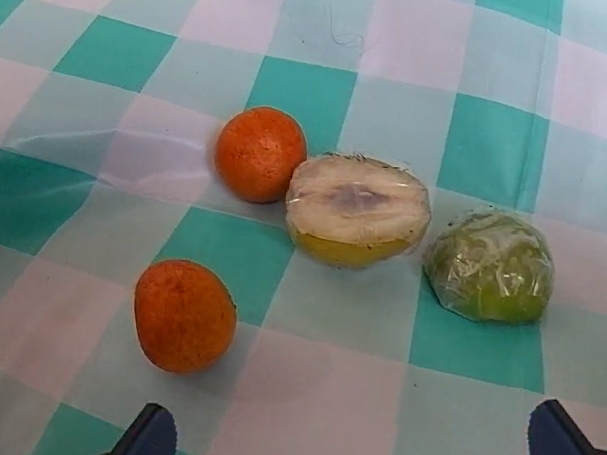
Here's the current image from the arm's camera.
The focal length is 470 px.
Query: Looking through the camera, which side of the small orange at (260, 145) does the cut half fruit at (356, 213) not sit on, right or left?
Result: Left.
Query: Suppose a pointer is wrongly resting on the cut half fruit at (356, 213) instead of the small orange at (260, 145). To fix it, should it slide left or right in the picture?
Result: Left.
